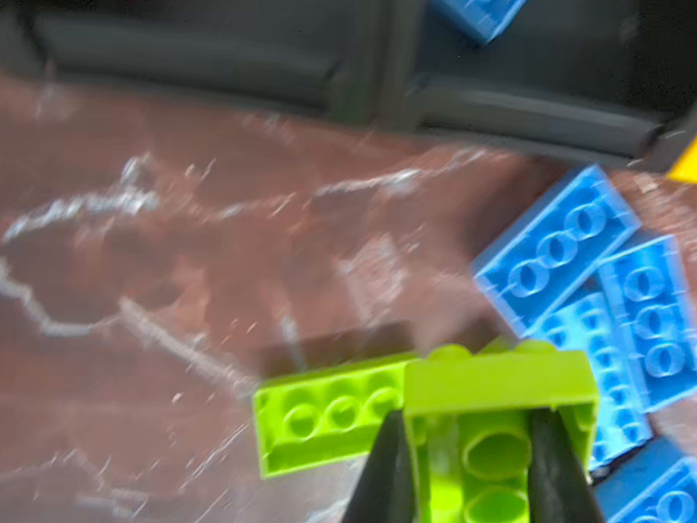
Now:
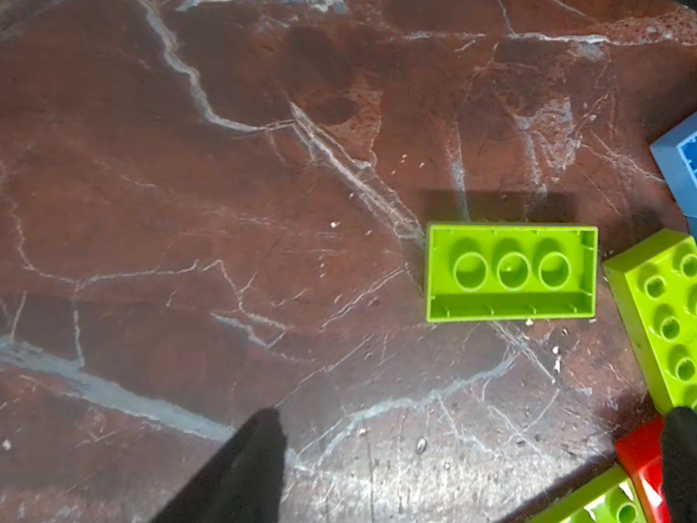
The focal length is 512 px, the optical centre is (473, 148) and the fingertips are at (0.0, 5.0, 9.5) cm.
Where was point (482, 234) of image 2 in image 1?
[309, 385]
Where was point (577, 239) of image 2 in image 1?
[403, 371]
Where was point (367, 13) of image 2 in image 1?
[179, 200]
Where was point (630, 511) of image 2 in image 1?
out of view
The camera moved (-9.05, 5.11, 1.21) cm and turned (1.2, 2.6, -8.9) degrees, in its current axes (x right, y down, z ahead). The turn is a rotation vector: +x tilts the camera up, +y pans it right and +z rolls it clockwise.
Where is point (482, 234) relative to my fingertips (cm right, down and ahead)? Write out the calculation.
Same point in image 1: (309, 385)
Lens distortion: small
Corrected for the turn = (309, 385) rotated by (-1.2, -2.6, 8.9) degrees = (245, 371)
Parallax in x = 245 - 482 = -237 px
Pixels from centre = 245 - 473 = -228 px
Depth = (focal length * move right - pixels from centre * move ahead) / parallax = (512 * (-9.05) - (-228) * 1.21) / (-237) = (-4633.6 - (-275.88)) / (-237) = -4357.72 / (-237) = 18.4 cm
Right of the camera ~ 0.3 cm
Down from the camera ~ 2.9 cm
From the fingertips = (right, down, depth) - fingertips = (0.3, 2.9, 18.4) - (0.0, 5.0, 9.5) = (0.3, -2.1, 8.9) cm
Between the fingers? no
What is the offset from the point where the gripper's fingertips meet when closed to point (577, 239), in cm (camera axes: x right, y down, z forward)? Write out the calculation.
Same point in image 1: (403, 371)
Lens distortion: small
Corrected for the turn = (403, 371) rotated by (-1.2, -2.6, 8.9) degrees = (343, 370)
Parallax in x = 343 - 577 = -234 px
Pixels from centre = 343 - 473 = -130 px
Depth = (focal length * move right - pixels from centre * move ahead) / parallax = (512 * (-9.05) - (-130) * 1.21) / (-234) = (-4633.6 - (-157.3)) / (-234) = -4476.3 / (-234) = 19.1 cm
Right of the camera ~ 3.9 cm
Down from the camera ~ 3.2 cm
From the fingertips = (right, down, depth) - fingertips = (3.9, 3.2, 19.1) - (0.0, 5.0, 9.5) = (3.9, -1.8, 9.6) cm
Between the fingers? no
